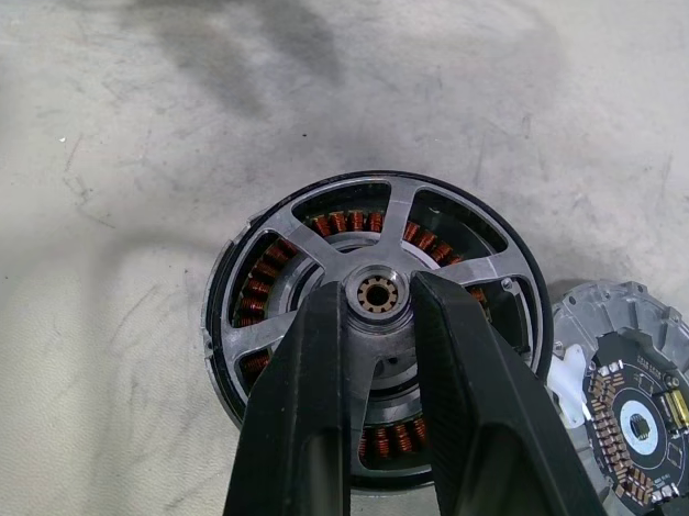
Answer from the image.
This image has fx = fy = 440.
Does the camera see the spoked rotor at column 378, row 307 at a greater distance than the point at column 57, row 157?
no
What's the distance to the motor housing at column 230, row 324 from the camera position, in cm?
The depth is 11.1 centimeters.
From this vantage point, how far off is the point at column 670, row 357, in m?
Maybe 0.147 meters.
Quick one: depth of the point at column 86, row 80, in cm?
18.8 centimeters or so.
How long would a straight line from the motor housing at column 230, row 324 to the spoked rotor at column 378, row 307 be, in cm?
It's about 3.9 centimeters.
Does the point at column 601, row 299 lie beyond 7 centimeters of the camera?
yes
